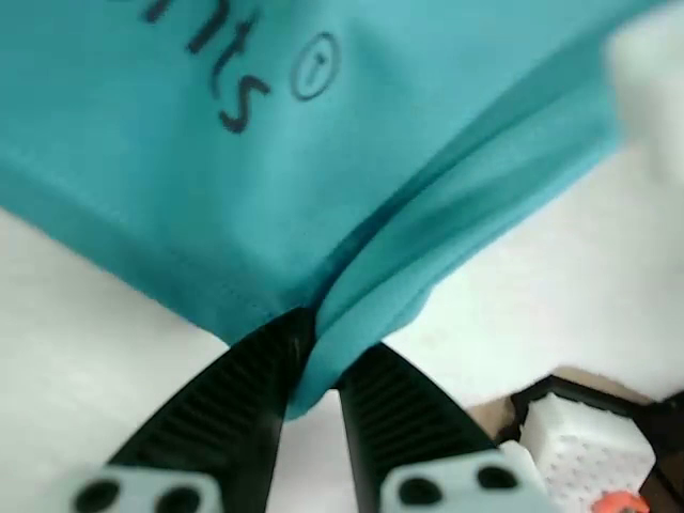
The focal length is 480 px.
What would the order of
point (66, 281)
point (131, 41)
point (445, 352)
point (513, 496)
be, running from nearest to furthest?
1. point (513, 496)
2. point (131, 41)
3. point (66, 281)
4. point (445, 352)

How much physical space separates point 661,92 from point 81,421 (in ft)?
0.659

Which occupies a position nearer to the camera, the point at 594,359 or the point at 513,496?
the point at 513,496

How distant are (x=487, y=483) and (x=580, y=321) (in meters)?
0.106

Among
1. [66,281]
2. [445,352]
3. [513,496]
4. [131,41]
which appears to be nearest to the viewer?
[513,496]

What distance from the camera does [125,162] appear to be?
4.58 inches

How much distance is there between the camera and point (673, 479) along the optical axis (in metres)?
0.213

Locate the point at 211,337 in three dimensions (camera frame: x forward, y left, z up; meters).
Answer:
(0.151, 0.041, -0.025)

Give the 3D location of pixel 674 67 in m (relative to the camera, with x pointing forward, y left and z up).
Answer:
(0.120, -0.083, 0.047)

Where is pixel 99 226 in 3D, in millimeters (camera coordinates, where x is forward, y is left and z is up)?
(121, 60, 8)

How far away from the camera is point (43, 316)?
0.141 m

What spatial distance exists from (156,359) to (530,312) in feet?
0.400

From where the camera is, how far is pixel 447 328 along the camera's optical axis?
15.9 centimetres

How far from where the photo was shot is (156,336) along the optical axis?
0.149m

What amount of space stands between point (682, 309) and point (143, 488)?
0.572 ft

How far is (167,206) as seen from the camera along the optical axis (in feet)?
0.399

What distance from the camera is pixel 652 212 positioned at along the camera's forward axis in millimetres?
143

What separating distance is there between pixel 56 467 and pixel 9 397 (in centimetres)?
3.8

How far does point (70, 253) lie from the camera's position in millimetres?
131

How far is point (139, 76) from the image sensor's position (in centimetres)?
10.8

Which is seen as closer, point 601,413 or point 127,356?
point 127,356

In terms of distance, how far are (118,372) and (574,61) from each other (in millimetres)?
157

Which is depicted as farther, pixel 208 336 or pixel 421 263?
pixel 208 336
